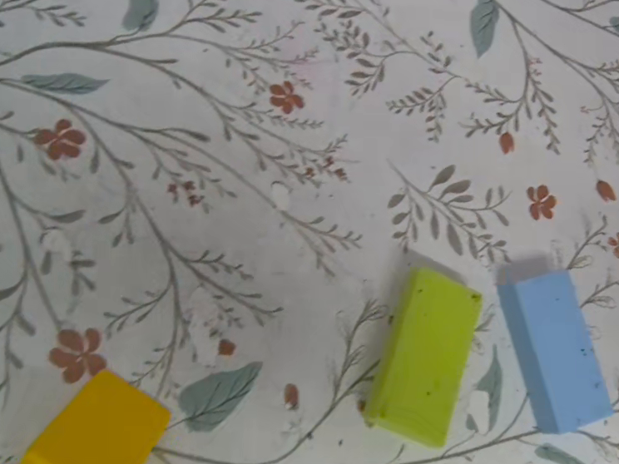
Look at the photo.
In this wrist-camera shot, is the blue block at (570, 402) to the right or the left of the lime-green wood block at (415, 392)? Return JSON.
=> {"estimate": "right"}
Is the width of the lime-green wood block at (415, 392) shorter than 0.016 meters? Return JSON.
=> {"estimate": false}
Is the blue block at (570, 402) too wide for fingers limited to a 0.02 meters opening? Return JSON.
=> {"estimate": true}
